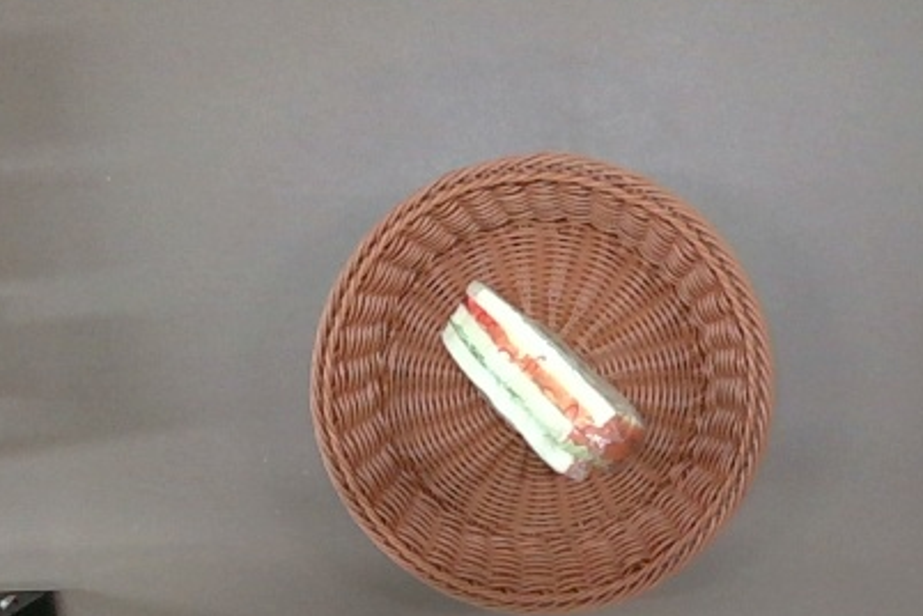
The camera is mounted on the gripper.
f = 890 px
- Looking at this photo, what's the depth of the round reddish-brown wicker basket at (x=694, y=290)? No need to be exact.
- 58 cm
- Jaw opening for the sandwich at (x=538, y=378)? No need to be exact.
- 6 cm
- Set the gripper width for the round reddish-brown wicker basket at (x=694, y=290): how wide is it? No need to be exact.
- 29 cm
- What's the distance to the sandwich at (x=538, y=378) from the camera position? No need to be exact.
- 52 cm
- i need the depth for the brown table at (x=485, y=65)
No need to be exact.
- 59 cm
